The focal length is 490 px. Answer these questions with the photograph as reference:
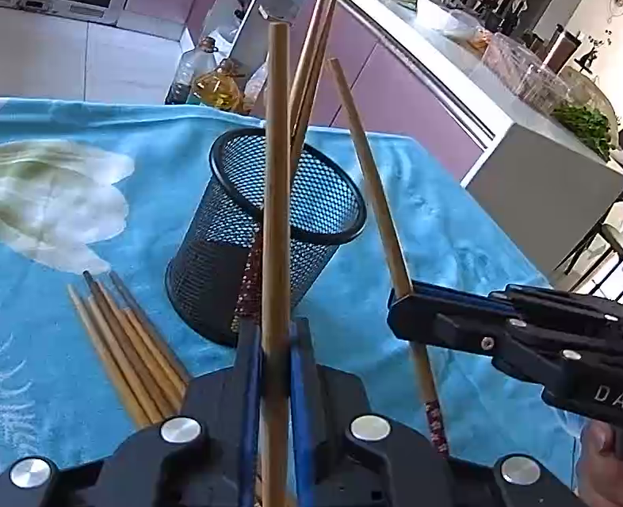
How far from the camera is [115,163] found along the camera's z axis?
1.101ft

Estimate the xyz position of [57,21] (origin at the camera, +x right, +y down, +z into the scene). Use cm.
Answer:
(-120.2, -109.5, 190.5)

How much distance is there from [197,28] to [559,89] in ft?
5.87

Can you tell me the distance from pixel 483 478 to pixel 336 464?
2.6 cm

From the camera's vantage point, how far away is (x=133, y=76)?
6.115 ft

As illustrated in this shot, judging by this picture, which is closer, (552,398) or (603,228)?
(552,398)

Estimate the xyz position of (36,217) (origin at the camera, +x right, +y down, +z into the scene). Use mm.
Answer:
(-170, -20, 268)

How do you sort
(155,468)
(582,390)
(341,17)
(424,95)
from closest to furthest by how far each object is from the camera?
(155,468), (582,390), (424,95), (341,17)

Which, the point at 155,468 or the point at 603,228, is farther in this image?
the point at 603,228

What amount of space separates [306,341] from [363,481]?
0.04 meters

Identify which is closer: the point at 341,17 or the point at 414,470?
the point at 414,470

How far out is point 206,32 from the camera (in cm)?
205.4

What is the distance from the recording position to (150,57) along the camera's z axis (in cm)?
205.5

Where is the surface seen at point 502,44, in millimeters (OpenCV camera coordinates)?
(447, -465, 986)

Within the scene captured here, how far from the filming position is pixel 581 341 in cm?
15.8

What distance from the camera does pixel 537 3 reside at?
12.372 ft

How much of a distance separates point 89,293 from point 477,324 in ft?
0.67

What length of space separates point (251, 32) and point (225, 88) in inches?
10.77

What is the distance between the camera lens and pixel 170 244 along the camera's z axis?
1.026ft

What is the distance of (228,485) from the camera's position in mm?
72

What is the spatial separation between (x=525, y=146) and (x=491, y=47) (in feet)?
1.26

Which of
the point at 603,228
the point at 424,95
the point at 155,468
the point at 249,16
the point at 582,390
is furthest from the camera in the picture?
the point at 603,228

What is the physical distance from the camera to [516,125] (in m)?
0.73
